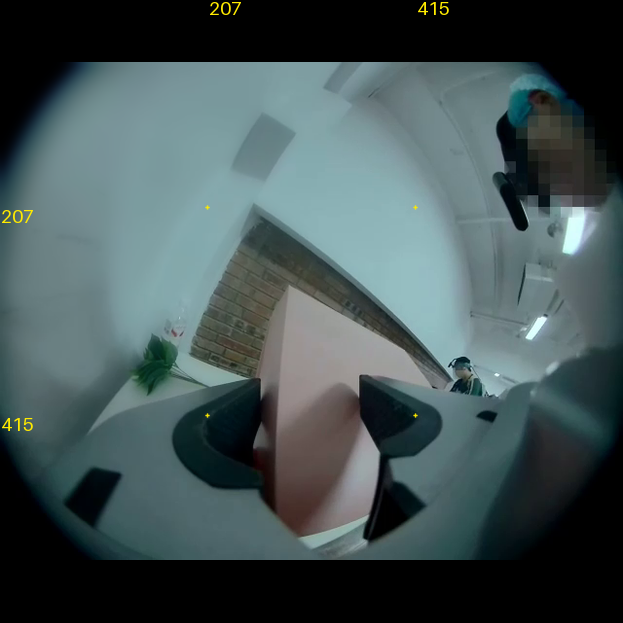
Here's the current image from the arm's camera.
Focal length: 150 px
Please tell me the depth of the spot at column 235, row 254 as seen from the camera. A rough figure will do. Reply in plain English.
The depth is 66 cm.
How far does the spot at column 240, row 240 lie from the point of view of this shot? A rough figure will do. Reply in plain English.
Around 65 cm.
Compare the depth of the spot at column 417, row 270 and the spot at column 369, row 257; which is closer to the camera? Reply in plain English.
Going with the spot at column 369, row 257.
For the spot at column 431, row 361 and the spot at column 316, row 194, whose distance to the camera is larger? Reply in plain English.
The spot at column 431, row 361 lies farther out.
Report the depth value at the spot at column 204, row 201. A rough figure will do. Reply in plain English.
Estimated at 38 cm.
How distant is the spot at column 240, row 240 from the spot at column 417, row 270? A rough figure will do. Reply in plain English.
126 cm or so.
